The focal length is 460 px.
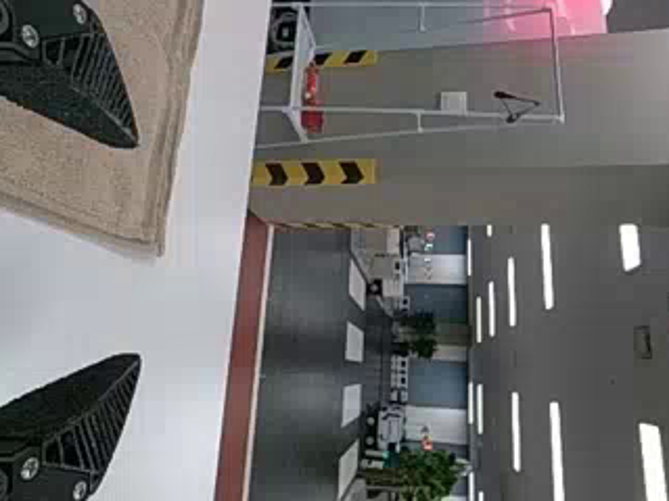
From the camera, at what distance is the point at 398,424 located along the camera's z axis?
8.978m

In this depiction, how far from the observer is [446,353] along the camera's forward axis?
14071 mm

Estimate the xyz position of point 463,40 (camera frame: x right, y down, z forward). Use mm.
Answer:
(645, -1062, 2308)

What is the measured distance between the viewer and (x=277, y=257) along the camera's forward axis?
339.6 cm

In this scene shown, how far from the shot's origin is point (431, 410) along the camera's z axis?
1371.7 centimetres

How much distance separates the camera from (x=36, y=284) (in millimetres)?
248

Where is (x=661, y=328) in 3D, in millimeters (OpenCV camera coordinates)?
(2304, 554, 3288)

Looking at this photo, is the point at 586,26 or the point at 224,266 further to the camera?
the point at 586,26

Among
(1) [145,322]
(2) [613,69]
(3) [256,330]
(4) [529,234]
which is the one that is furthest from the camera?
(4) [529,234]

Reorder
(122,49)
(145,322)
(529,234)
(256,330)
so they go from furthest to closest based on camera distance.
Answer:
(529,234) > (256,330) > (145,322) > (122,49)

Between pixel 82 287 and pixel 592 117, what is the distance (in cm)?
225.0

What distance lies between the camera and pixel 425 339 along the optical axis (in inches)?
554.49

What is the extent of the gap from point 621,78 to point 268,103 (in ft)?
5.376

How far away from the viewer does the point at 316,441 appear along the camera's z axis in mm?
4710

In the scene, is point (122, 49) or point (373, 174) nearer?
point (122, 49)

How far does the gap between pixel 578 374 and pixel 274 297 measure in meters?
3.618

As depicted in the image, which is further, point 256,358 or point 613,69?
point 256,358

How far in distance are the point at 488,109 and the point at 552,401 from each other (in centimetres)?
492.6

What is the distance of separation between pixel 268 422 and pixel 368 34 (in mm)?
2608

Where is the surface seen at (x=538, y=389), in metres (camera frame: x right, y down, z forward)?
(2.887, 1.979, 6.568)

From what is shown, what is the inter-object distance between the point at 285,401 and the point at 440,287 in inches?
446.88

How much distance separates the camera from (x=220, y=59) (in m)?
0.480

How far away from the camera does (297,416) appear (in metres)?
3.987
